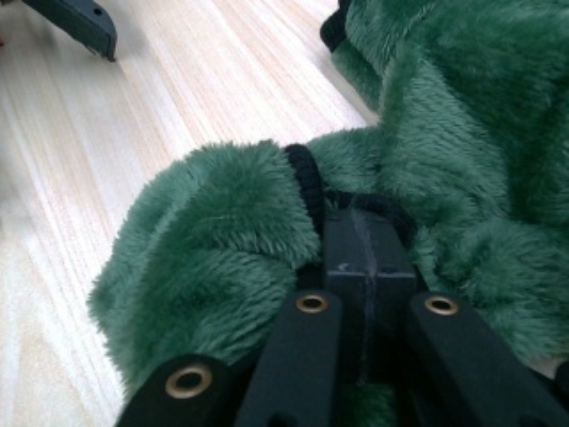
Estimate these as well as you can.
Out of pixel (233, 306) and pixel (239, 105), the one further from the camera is pixel (239, 105).
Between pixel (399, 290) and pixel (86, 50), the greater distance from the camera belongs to pixel (86, 50).
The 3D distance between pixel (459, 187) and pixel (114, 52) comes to 6.4 in.
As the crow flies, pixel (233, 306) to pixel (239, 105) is 4.0 in.
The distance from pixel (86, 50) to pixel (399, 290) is 7.6 in.
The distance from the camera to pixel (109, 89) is 7.0 in.
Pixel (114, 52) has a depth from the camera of 7.1 in.
